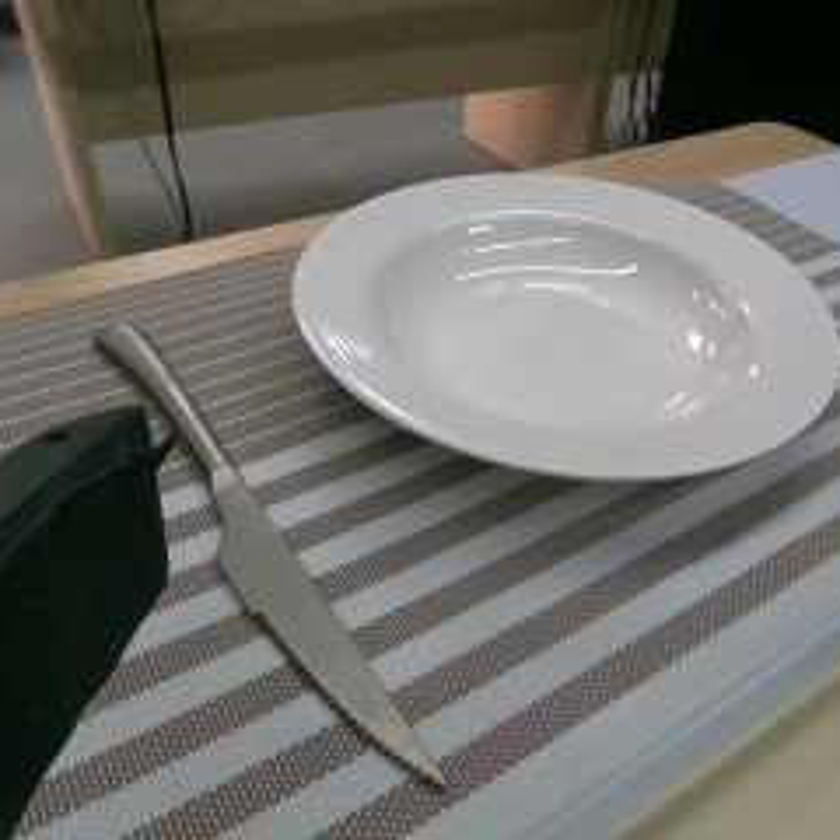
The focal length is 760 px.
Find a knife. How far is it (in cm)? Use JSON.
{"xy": [260, 568], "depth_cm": 23.2}
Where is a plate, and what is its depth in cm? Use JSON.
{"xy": [551, 316], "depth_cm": 34.2}
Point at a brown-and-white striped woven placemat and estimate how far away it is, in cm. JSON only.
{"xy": [565, 607], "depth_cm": 23.1}
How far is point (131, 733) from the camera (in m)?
0.19
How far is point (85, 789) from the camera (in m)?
0.18
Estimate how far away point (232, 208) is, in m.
2.00
